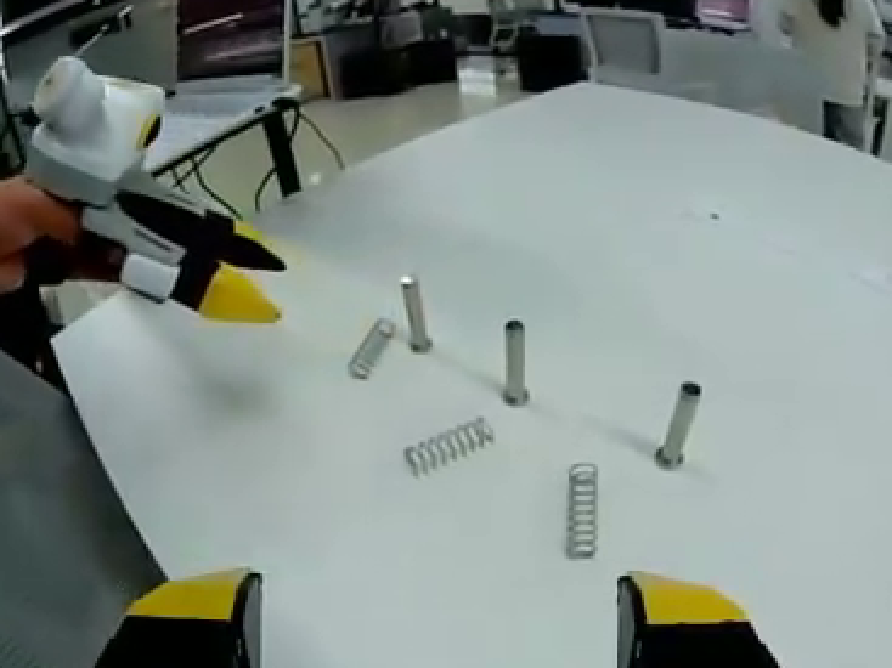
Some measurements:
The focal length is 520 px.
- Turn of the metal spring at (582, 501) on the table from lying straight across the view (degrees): 81°
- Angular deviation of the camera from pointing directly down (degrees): 52°
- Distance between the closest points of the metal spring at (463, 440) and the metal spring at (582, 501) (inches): 2.1 inches
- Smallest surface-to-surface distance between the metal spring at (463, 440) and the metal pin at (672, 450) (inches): 3.9 inches
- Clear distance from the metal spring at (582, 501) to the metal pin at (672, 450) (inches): 1.5 inches
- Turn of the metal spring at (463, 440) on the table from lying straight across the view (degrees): 27°
